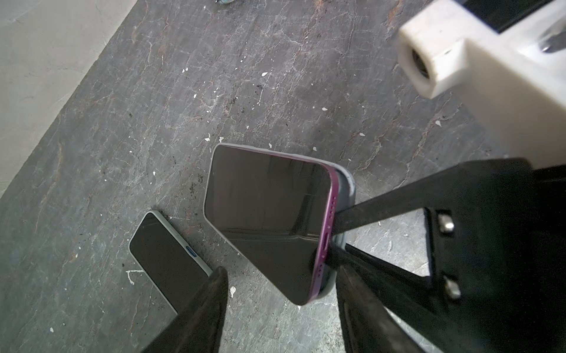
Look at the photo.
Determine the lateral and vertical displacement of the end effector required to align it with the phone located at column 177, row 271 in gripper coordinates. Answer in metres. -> Go 0.146 meters left and 0.161 meters down.
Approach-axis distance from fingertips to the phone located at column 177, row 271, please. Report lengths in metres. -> 0.129 meters forward.
